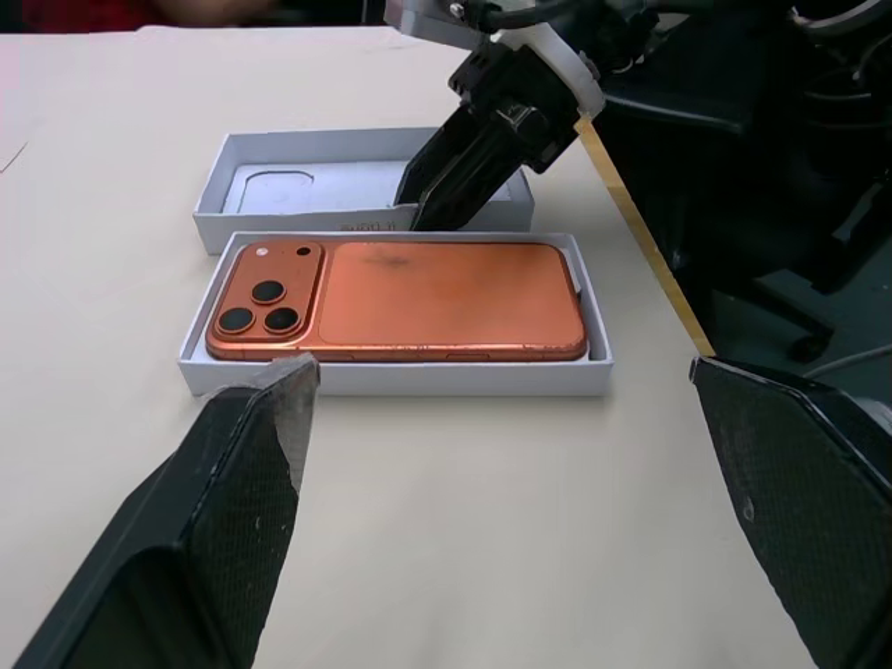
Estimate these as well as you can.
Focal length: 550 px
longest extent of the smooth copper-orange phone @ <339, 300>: 15.7 cm.
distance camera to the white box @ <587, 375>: 22.0 cm.
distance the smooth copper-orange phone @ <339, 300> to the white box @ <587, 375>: 10.9 cm.
